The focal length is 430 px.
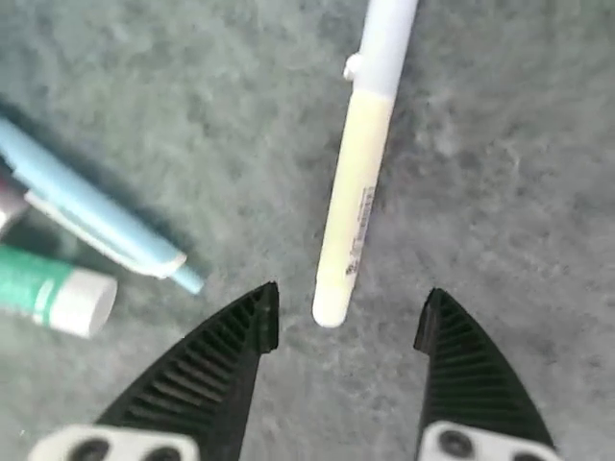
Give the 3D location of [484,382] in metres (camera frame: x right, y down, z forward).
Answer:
(0.035, 0.032, 0.091)

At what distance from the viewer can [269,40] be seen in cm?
12.8

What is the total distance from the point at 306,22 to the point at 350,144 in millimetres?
37

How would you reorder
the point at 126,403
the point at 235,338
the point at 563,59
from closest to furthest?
1. the point at 126,403
2. the point at 235,338
3. the point at 563,59

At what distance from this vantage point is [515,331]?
0.517 feet

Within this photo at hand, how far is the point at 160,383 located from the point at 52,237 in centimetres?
8.9

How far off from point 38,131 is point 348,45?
0.331ft

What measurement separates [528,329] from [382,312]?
5.3 centimetres

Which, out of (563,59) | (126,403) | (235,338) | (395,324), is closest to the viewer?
(126,403)

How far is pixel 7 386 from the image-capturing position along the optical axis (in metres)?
0.171

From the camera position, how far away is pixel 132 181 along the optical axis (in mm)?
143

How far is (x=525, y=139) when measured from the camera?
135mm

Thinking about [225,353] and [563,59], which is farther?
[563,59]

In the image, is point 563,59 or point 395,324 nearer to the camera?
point 563,59

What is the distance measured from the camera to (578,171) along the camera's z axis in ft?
0.454

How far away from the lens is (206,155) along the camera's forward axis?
14.0 centimetres

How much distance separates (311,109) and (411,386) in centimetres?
10.9

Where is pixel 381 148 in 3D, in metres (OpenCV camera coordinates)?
(0.020, -0.025, 0.131)

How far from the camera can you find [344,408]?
0.170 metres

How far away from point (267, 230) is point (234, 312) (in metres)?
0.039

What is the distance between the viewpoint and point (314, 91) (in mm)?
133

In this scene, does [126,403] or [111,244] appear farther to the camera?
[111,244]

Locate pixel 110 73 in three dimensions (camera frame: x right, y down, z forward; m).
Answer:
(-0.062, -0.048, 0.132)
